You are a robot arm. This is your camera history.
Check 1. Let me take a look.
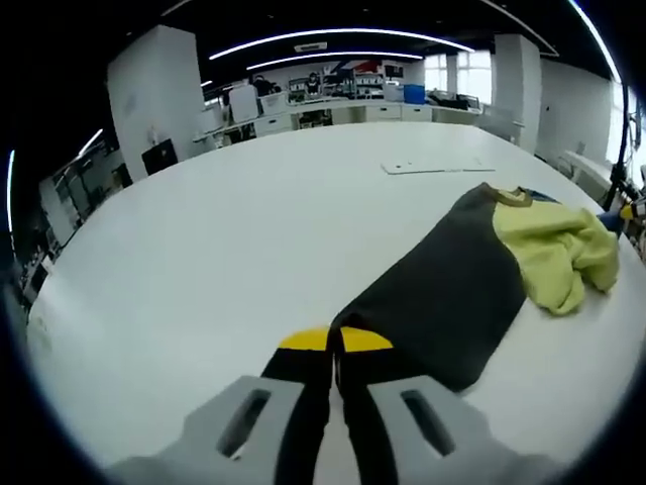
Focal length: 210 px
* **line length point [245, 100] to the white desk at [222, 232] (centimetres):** 208
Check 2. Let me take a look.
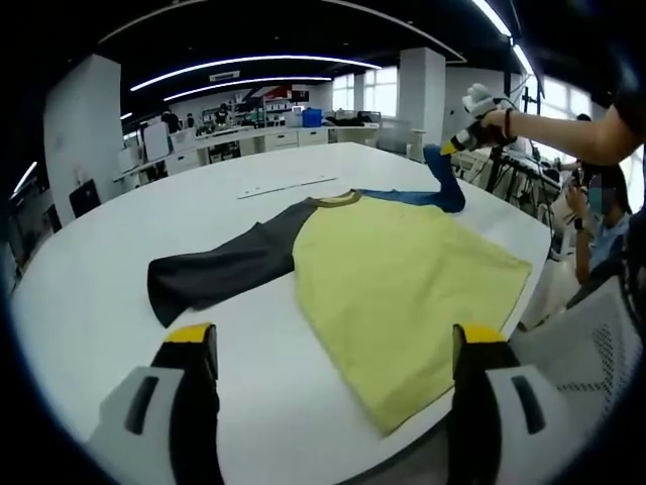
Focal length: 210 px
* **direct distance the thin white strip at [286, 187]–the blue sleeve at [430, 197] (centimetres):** 38
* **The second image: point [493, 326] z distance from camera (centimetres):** 19
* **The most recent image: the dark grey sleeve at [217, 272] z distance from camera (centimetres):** 27
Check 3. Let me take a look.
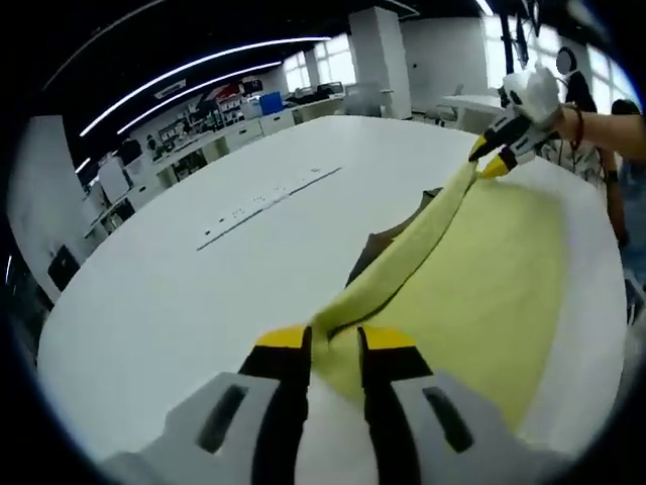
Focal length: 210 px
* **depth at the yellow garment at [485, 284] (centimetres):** 15
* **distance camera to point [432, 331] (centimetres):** 14
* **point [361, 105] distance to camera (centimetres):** 233
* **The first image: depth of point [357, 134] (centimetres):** 68
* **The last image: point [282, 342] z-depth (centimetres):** 9
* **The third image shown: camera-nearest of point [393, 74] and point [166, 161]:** point [166, 161]
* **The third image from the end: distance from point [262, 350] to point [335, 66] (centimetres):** 624
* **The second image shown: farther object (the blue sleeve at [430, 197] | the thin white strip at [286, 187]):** thin white strip
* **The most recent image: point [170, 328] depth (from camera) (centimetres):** 18
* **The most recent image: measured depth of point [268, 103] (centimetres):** 203
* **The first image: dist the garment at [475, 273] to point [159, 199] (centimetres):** 78
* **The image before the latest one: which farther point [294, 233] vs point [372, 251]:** point [294, 233]
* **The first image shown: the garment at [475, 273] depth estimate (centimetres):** 17
